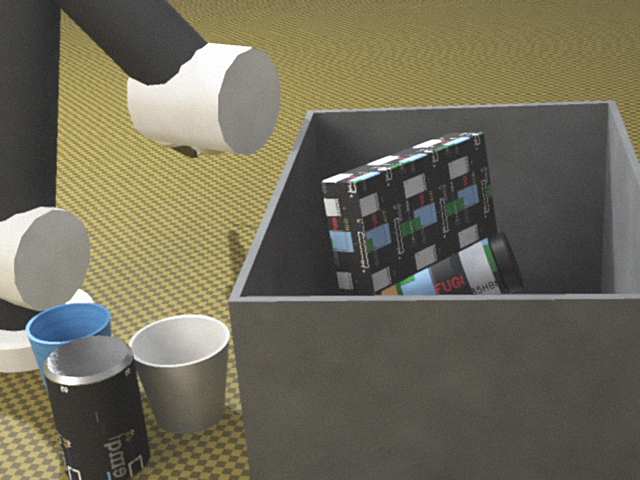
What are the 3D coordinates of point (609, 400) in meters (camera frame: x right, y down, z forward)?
(0.194, 0.107, 0.719)

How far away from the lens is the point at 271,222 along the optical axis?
84.5 centimetres

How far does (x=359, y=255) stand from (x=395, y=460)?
16.7 cm

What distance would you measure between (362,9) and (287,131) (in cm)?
80.6

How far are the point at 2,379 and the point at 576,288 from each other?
0.595 meters

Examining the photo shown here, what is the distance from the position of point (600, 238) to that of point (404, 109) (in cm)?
24.1

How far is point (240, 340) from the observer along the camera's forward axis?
735 mm

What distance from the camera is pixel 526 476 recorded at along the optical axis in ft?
2.472

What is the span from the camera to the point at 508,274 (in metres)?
0.942

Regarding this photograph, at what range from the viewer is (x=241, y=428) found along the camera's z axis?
970 millimetres

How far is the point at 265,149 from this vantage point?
1630 mm

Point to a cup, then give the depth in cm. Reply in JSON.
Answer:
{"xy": [186, 385], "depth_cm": 93.6}

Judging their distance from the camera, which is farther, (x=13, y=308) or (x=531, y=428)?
(x=13, y=308)

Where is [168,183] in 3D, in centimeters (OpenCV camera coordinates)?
(-21.6, -8.1, 153.2)

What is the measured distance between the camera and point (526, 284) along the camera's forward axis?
112.6 cm

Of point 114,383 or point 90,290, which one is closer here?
point 114,383

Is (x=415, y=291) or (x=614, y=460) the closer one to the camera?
(x=614, y=460)

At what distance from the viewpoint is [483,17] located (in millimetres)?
2261
